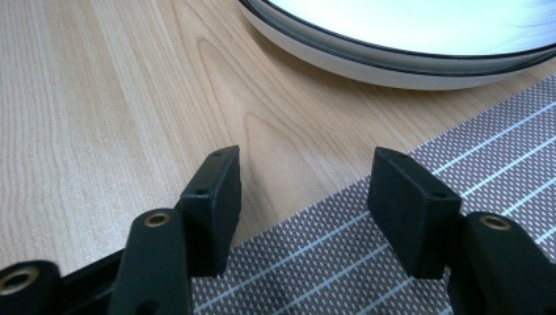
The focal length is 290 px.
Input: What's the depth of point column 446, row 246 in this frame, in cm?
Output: The camera is 6.7 cm from point column 446, row 246.
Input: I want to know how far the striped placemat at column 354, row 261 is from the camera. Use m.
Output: 0.097 m or so.
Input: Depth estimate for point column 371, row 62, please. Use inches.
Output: Its depth is about 4.0 in.
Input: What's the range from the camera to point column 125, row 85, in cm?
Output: Approximately 13.8 cm.
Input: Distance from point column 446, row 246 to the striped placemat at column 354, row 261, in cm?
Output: roughly 3.6 cm
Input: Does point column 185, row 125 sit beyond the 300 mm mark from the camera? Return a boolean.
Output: False
